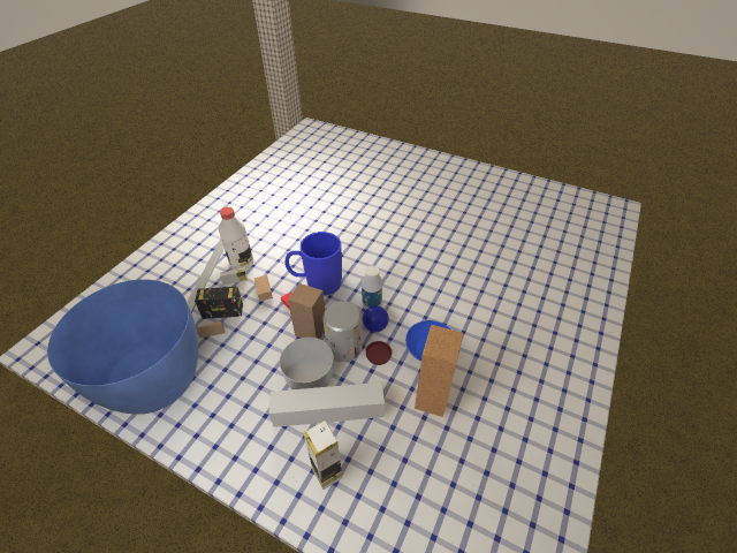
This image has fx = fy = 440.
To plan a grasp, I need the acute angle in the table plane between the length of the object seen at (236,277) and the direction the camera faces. about 74 deg
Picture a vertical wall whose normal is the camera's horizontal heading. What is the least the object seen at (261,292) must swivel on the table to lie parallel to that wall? about 72 deg
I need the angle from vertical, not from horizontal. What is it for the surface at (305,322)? about 0 deg
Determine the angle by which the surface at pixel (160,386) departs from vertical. about 7 deg
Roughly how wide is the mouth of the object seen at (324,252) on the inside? about 82 mm
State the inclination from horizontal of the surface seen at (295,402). about 0 deg
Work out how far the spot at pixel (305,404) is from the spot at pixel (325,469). about 129 mm
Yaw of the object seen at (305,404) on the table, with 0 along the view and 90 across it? about 85 deg
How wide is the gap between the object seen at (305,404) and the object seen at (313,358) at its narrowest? about 7 mm
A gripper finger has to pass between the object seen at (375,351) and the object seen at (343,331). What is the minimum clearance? about 8 mm
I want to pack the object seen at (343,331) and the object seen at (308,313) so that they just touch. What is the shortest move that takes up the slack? about 20 mm
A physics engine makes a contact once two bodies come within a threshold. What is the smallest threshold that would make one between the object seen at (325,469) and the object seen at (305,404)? about 67 mm
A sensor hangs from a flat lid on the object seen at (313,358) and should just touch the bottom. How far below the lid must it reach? about 55 mm
